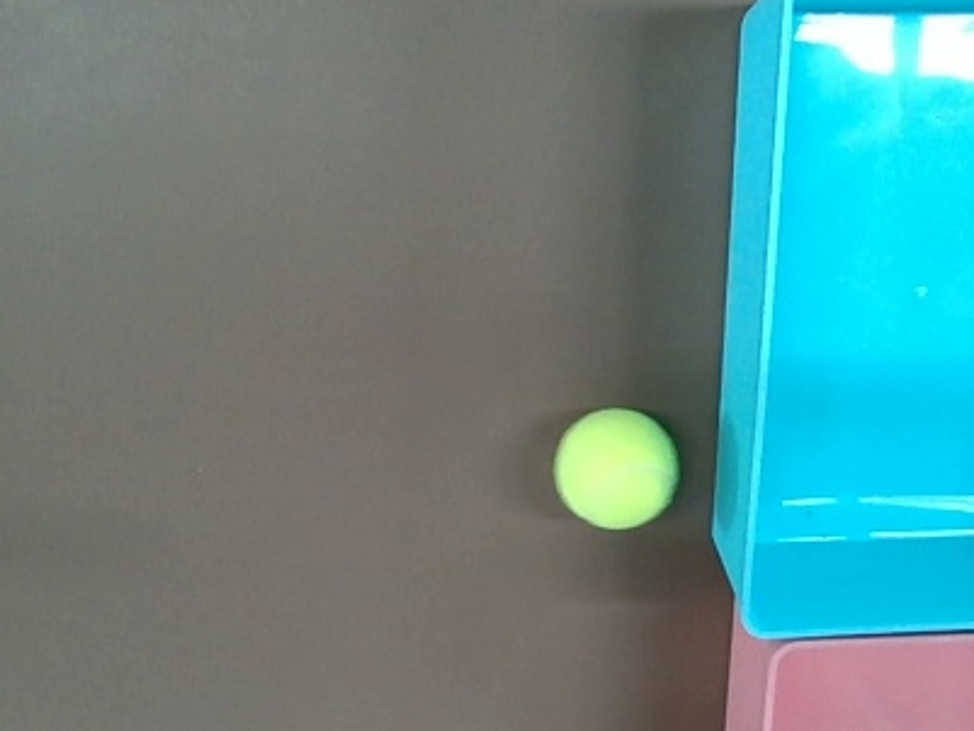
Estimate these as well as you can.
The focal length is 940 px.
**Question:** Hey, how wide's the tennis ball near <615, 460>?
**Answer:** 6.7 cm

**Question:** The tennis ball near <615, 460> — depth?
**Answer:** 50.5 cm

